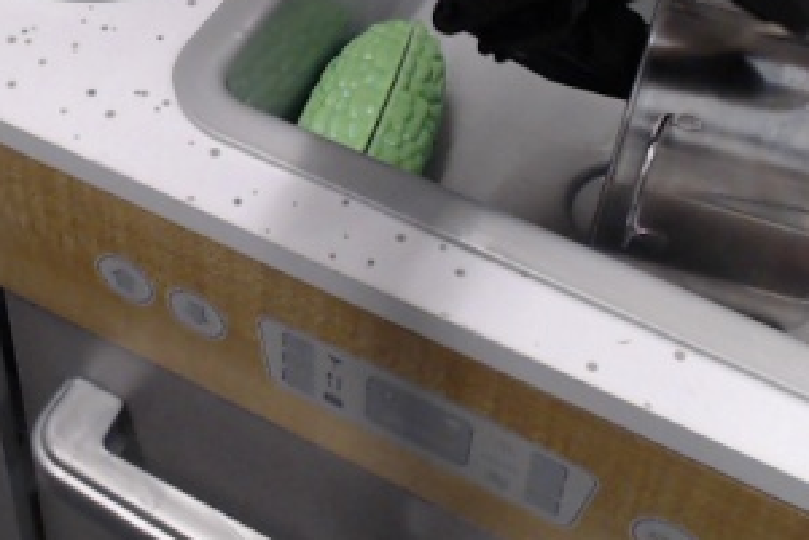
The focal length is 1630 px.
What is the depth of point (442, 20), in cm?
45.7
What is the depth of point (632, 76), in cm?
47.0
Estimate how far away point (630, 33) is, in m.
0.478
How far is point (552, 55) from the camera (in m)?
0.449
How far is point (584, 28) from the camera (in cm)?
46.1
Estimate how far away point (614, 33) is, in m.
0.472
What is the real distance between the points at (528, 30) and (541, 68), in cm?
1.2
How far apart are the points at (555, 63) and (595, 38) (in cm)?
1.9
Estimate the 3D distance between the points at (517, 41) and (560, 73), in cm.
1.7
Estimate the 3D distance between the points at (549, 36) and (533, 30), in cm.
0.5
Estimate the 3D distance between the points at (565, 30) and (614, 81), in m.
0.024
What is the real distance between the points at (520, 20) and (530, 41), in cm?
0.7
